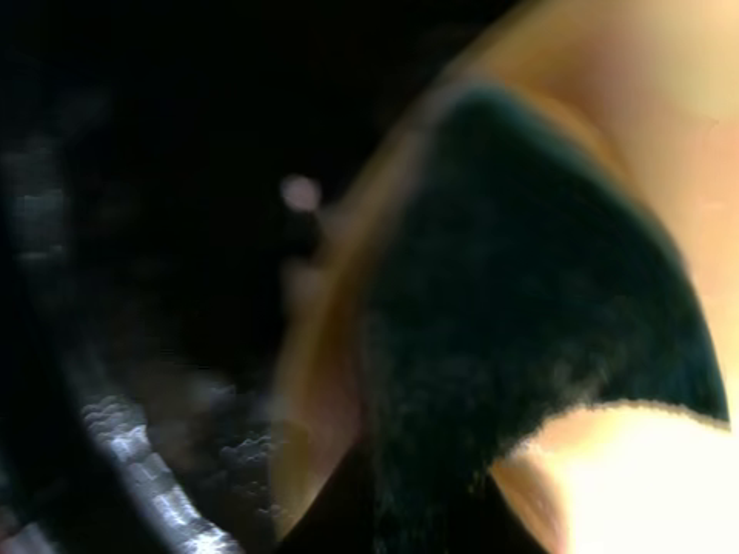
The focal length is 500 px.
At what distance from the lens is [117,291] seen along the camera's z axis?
9.4 cm

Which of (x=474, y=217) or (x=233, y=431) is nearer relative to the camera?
(x=474, y=217)

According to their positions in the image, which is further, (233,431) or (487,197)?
(233,431)

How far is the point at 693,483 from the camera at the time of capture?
3.90 inches

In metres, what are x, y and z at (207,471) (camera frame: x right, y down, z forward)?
(-0.033, 0.040, 0.106)

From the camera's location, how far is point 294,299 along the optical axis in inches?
3.75

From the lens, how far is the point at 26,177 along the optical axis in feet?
0.29

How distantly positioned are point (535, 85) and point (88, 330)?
9.2cm

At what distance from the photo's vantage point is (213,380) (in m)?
0.10

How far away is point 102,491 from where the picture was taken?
0.11 metres

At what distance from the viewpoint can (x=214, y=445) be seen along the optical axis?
0.10 meters

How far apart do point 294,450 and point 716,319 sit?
88mm

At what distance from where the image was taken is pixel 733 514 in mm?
101

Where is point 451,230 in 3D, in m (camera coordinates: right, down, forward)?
(0.014, -0.008, 0.082)

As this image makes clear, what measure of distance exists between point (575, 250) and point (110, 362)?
0.286ft
